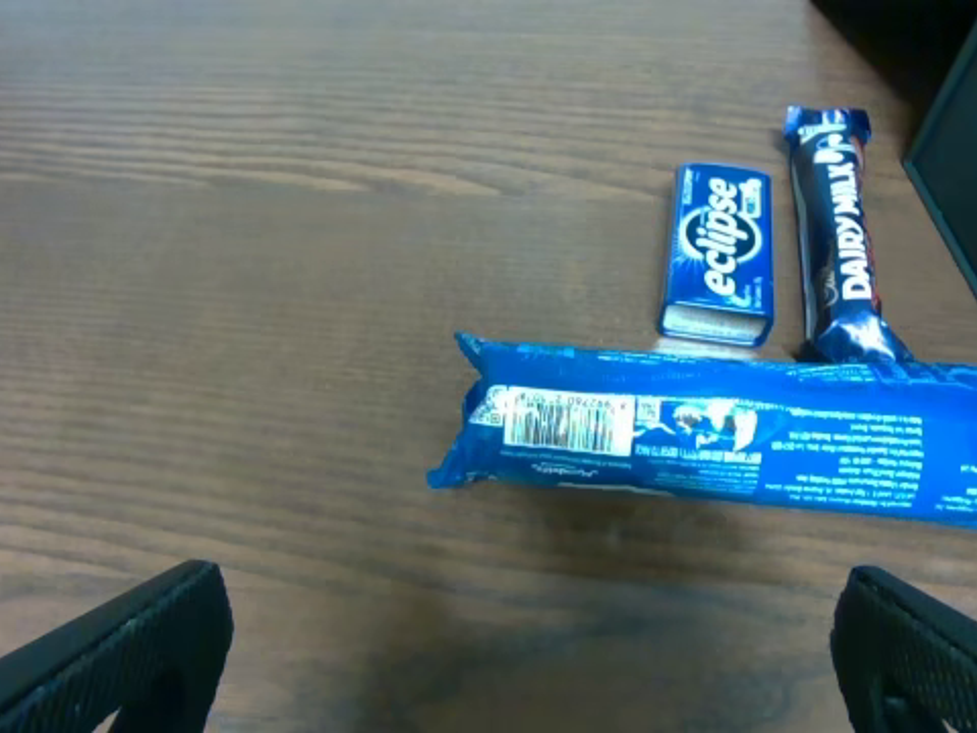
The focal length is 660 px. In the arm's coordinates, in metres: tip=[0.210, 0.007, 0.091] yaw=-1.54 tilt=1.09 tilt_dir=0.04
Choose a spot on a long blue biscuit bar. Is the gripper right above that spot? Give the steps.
Long blue biscuit bar: pixel (872, 438)
Going straight down, the gripper lands at: (526, 715)
Gap right in the picture ~ 0.096 m
Gap up in the picture ~ 0.065 m
Picture right, in the arm's axes = (cos(yaw), sin(yaw)) = (cos(-1.54), sin(-1.54)) = (0.031, -1.000)
Picture up, in the arm's axes = (-sin(yaw), cos(yaw)) = (1.000, 0.031)
Move = gap right * picture right + gap up * picture up = 0.096 * (0.031, -1.000) + 0.065 * (1.000, 0.031) = (0.068, -0.094) m
Goal = tip + move = (0.210, 0.007) + (0.068, -0.094) = (0.278, -0.087) m
Length of the move = sqrt(0.068**2 + (-0.094)**2) = 0.116 m
Lined up (within 0.02 m)? 0.116 >= 0.02, so no
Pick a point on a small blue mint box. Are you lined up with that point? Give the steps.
Small blue mint box: pixel (717, 304)
Going straight down, the gripper lands at: (526, 715)
Gap right in the picture ~ 0.066 m
Gap up in the picture ~ 0.128 m
Picture right, in the arm's axes = (cos(yaw), sin(yaw)) = (cos(-1.54), sin(-1.54)) = (0.031, -1.000)
Picture up, in the arm's axes = (-sin(yaw), cos(yaw)) = (1.000, 0.031)
Move = gap right * picture right + gap up * picture up = 0.066 * (0.031, -1.000) + 0.128 * (1.000, 0.031) = (0.130, -0.062) m
Goal = tip + move = (0.210, 0.007) + (0.130, -0.062) = (0.340, -0.055) m
Length of the move = sqrt(0.130**2 + (-0.062)**2) = 0.144 m
Lined up (within 0.02 m)? 0.144 >= 0.02, so no
